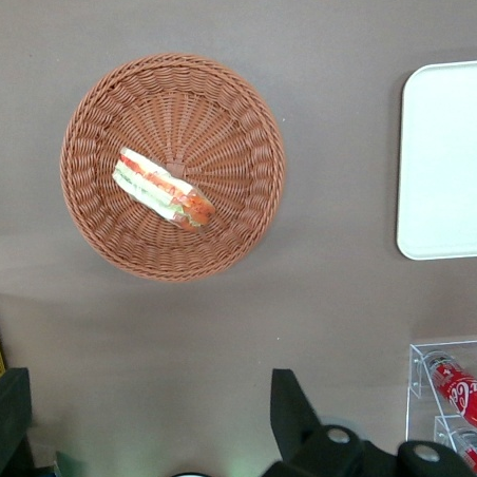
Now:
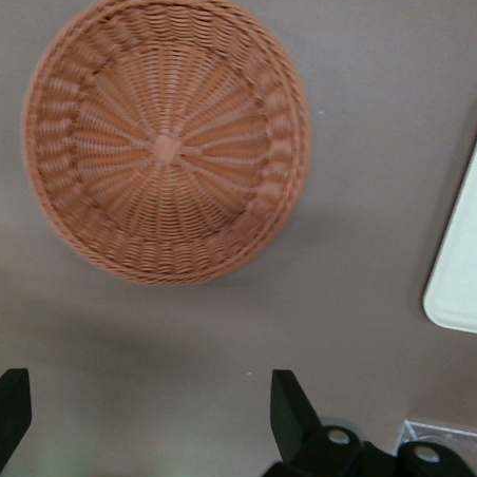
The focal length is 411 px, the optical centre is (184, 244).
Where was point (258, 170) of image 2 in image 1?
[247, 173]
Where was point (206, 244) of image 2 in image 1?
[220, 239]
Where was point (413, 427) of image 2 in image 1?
[418, 348]
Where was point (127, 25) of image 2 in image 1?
[126, 89]
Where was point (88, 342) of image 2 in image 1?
[140, 346]
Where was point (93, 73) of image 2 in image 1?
[105, 129]
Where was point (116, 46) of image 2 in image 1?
[119, 105]
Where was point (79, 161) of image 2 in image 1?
[106, 199]
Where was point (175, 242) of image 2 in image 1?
[196, 244]
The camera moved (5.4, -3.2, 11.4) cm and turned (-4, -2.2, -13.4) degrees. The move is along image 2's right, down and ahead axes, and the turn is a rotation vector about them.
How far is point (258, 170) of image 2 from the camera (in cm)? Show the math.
In image 1: (247, 173)
Lens distortion: small
Without the rotation = (247, 173) rotated by (4, 2.2, 13.4) degrees = (283, 162)
Parallax in x = 283 - 258 = 25 px
Pixels from centre = 283 - 184 = 99 px
Depth = (focal length · move right - pixels from centre · move ahead) / parallax = (411 · 5.4 - 99 · 11.4) / 25 = (2219.4 - 1128.6) / 25 = 1090.8 / 25 = 43.6 cm
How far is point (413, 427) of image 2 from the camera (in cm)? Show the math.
In image 1: (418, 348)
Lens distortion: small
Without the rotation = (418, 348) rotated by (4, 2.2, 13.4) degrees = (407, 373)
Parallax in y = 373 - 427 = -54 px
Pixels from centre = 373 - 244 = 129 px
Depth = (focal length · move down - pixels from centre · move ahead) / parallax = (411 · (-3.2) - 129 · 11.4) / (-54) = (-1315.2 - 1470.6) / (-54) = -2785.8 / (-54) = 51.6 cm
